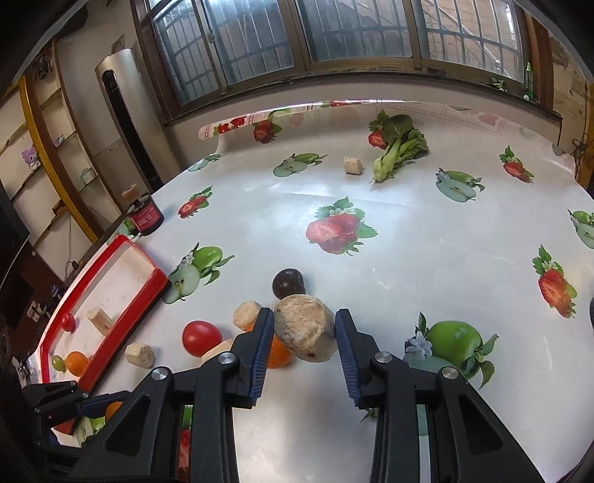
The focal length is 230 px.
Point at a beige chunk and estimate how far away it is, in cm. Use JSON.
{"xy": [304, 322], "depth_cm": 11.6}
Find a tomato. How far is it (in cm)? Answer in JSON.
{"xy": [201, 336], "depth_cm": 15.7}
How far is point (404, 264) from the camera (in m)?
0.193
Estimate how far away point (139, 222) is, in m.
0.323
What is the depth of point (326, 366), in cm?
14.9
